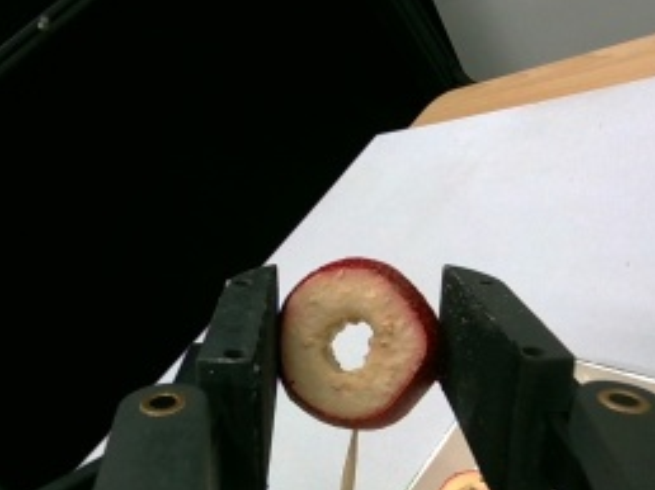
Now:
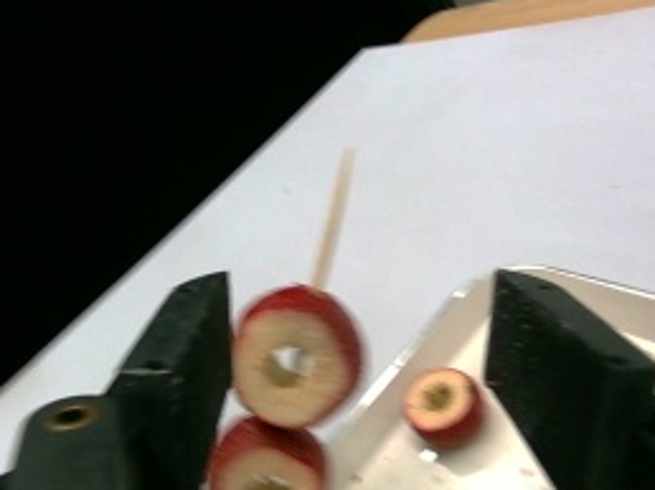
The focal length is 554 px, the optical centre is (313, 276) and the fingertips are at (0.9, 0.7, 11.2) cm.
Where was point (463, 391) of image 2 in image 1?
out of view
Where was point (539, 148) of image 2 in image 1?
[550, 227]
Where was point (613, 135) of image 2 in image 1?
[621, 210]
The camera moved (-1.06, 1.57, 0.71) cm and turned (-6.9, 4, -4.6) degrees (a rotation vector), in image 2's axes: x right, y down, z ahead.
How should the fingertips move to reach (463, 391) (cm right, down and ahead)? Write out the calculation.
Same point in image 1: out of view, so can't triangulate
Depth by eye ≈ 19.8 cm
Right of the camera = (x − centre x) × depth ÷ focal length = (463 − 313) × 19.8 ÷ 554 = 5.4 cm
Down from the camera = (y − centre y) × depth ÷ focal length = (391 − 276) × 19.8 ÷ 554 = 4.1 cm
Offset = (right, down, depth) − fingertips = (5.4, 4.1, 19.8) − (0.9, 0.7, 11.2) = (4.5, 3.4, 8.6) cm
Would closing now pinch that exact spot? no
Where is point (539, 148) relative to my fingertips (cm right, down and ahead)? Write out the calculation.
Same point in image 1: (550, 227)
Lens distortion: small
With the camera's turn undone = (550, 227) rotated by (6.9, -4, 4.6) degrees = (515, 179)
Parallax in y = 179 − 148 = 31 px
Pixels from centre = 179 − 276 = -97 px
Depth = (focal length × move down − pixels from centre × move ahead) ÷ parallax = (554 × 1.57 − (-97) × 0.71) ÷ 31 = (869.78 − (-68.87)) ÷ 31 = 938.65 ÷ 31 = 30.3 cm
Right of the camera = (x − centre x) × depth ÷ focal length = (539 − 313) × 30.3 ÷ 554 = 12.4 cm
Down from the camera = (y − centre y) × depth ÷ focal length = (148 − 276) × 30.3 ÷ 554 = -7.0 cm
Offset = (right, down, depth) − fingertips = (12.4, -7.0, 30.3) − (0.9, 0.7, 11.2) = (11.5, -7.7, 19.1) cm
Would closing now pinch that exact spot? no
